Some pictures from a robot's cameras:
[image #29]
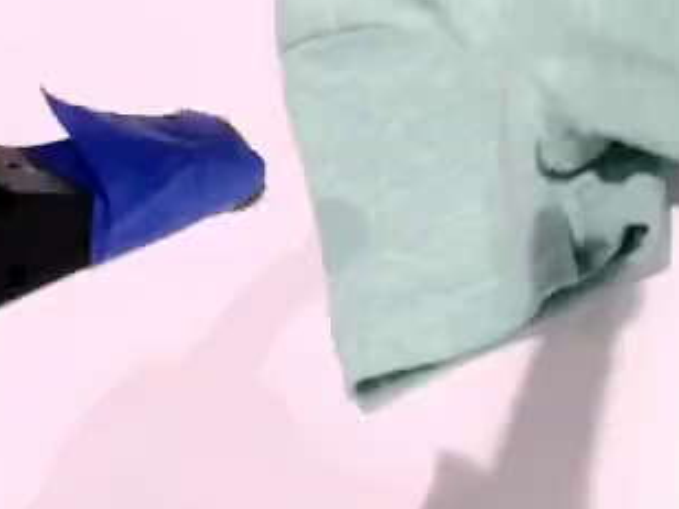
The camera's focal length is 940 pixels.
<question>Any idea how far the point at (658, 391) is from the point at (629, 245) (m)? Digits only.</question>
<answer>0.025</answer>
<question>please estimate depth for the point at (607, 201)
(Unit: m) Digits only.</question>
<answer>0.149</answer>
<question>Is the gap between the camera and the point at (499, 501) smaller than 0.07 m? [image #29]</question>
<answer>no</answer>
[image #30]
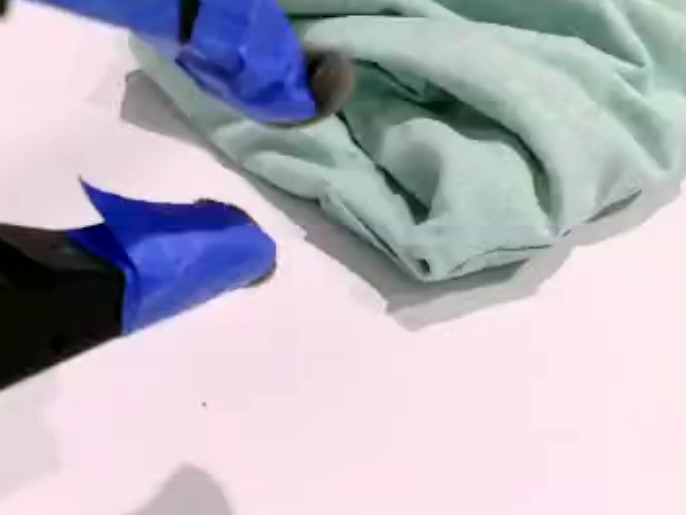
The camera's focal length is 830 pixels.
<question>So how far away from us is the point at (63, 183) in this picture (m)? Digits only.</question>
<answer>0.201</answer>
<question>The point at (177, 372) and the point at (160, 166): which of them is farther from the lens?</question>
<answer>point at (160, 166)</answer>
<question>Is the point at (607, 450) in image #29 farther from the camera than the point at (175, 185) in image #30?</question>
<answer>no</answer>
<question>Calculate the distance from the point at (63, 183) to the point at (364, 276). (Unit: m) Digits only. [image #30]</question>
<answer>0.077</answer>
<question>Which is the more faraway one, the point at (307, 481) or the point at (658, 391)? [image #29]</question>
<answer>point at (307, 481)</answer>
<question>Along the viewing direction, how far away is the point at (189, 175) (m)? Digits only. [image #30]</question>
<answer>0.206</answer>
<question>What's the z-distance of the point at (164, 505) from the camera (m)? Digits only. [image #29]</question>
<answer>0.198</answer>
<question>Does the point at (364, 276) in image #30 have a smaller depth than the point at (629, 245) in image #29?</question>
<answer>no</answer>
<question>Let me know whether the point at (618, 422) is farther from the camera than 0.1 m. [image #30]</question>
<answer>yes</answer>
